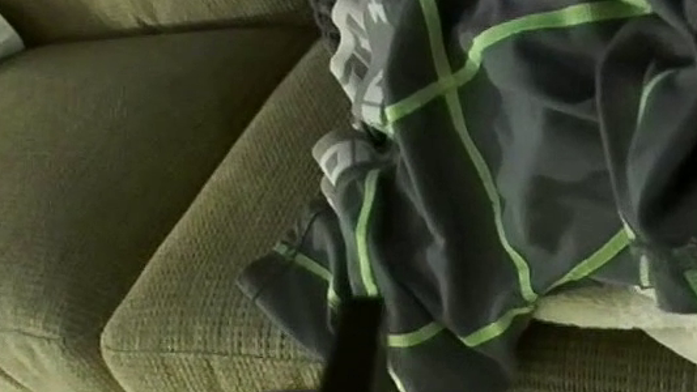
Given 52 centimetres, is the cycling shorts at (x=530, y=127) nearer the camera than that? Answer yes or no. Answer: yes
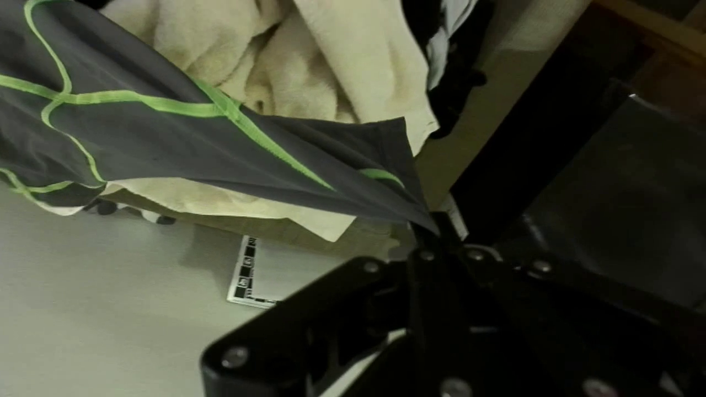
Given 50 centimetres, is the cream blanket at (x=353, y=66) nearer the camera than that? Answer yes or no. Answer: yes
